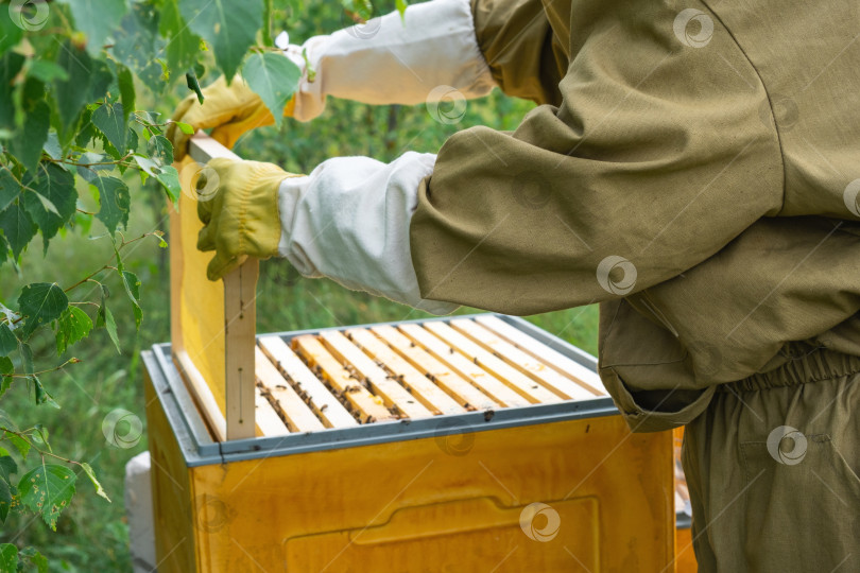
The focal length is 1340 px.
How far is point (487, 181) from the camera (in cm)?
117.0
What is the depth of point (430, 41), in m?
1.508
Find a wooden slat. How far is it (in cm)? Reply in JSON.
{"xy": [210, 311], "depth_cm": 140.9}
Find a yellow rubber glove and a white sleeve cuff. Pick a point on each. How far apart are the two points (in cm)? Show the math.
Yellow rubber glove: pixel (221, 114), depth ≈ 146.8 cm
White sleeve cuff: pixel (357, 226), depth ≈ 118.5 cm
Offset across the image ≈ 21.3 cm
Depth offset = 146.8 - 118.5 = 28.3 cm
Distance = √(offset across the image² + depth offset²) = √(21.3² + 28.3²) = 35.4 cm
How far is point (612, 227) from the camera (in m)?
1.140
